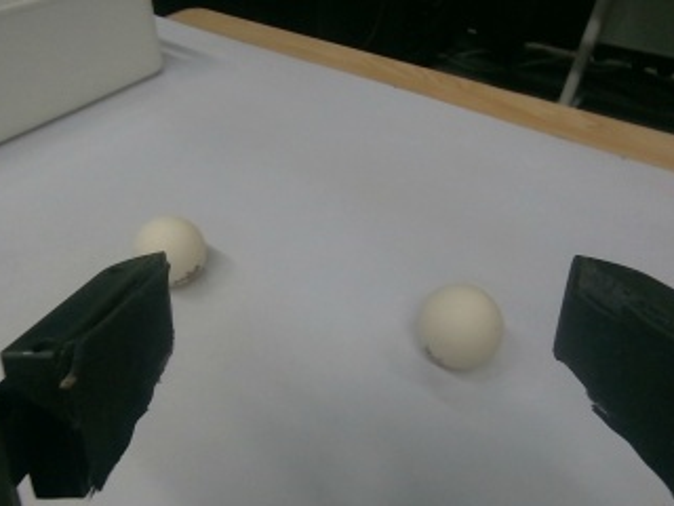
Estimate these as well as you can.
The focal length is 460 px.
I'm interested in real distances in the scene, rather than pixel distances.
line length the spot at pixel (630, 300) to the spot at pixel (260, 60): 481 millimeters
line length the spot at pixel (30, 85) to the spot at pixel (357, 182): 279 millimeters
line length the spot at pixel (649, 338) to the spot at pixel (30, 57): 438 millimeters
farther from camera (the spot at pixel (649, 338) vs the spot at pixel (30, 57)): the spot at pixel (30, 57)
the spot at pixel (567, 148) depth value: 367 millimeters
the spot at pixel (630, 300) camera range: 74 millimeters
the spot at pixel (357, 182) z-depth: 336 millimeters
